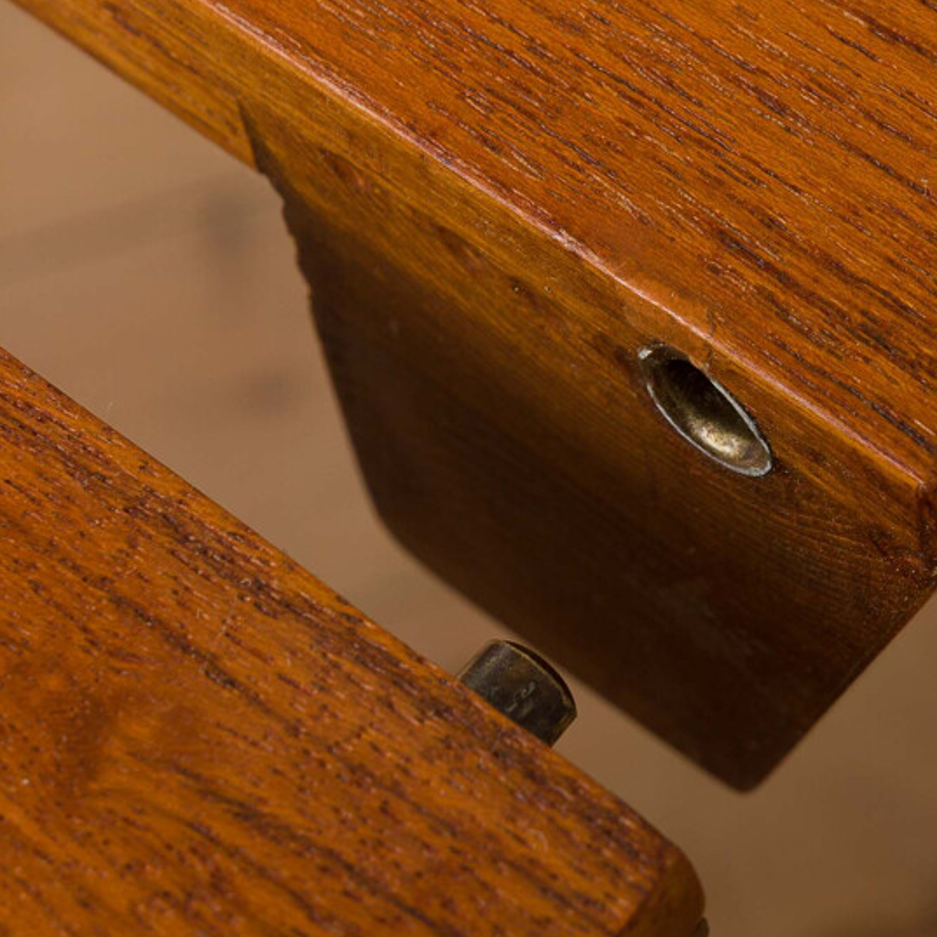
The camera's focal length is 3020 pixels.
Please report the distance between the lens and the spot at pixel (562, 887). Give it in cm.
16.4
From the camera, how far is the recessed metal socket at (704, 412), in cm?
19.1
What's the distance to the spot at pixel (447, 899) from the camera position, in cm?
16.4
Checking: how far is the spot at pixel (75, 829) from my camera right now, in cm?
16.5
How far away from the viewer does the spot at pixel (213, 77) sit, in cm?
19.5
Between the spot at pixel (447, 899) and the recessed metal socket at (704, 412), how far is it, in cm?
4.2
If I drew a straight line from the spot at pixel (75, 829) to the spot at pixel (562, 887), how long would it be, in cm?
2.7
